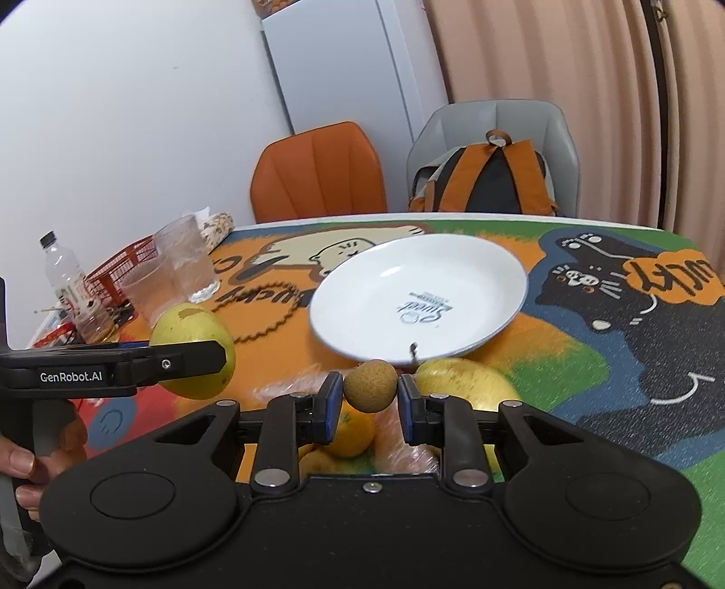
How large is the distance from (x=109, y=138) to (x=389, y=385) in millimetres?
1003

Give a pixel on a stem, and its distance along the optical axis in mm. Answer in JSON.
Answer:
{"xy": [413, 350], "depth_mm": 244}

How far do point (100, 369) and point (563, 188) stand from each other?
817 mm

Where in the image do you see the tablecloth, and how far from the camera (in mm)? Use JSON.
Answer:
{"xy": [635, 372], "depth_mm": 207}

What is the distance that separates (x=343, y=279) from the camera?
0.37m

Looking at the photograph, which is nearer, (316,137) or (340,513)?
(340,513)

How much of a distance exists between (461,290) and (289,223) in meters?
0.48

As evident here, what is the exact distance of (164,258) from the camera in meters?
0.42

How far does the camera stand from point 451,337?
0.29m

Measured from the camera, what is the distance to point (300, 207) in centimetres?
118.0

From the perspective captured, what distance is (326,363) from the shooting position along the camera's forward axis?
0.31 m

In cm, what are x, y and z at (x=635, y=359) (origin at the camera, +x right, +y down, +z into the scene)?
(22.0, 5.1, 21.6)

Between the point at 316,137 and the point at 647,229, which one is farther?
the point at 316,137

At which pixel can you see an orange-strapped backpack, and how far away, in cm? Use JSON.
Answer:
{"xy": [490, 181], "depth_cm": 70.2}

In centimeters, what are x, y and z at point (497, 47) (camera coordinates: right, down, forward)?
(53.4, -106.8, 107.2)

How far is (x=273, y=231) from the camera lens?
0.68m

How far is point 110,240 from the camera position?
2.296ft

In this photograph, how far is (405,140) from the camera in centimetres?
107.6

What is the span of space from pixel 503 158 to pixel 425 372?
684 mm

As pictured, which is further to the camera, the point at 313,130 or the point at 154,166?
the point at 313,130
